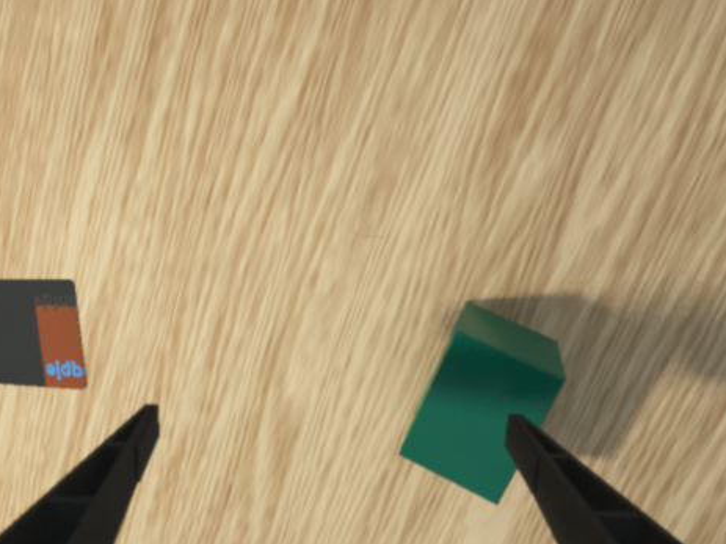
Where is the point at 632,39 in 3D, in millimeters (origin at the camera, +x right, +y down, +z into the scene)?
(87, -75, 214)

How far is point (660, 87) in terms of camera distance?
215 mm

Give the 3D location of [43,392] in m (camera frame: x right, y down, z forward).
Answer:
(-0.158, 0.060, 0.295)

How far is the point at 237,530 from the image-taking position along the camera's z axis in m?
0.28

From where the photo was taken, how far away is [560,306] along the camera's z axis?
23.4cm

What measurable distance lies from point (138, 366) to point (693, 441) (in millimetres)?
224

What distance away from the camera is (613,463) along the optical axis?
240 millimetres

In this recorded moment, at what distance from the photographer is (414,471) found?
0.26 m

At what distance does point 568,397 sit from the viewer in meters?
0.24

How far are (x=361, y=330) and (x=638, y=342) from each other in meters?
0.10

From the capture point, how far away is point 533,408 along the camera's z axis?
7.84 inches

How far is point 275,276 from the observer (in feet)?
0.84

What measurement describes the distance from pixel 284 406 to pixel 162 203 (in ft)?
0.34
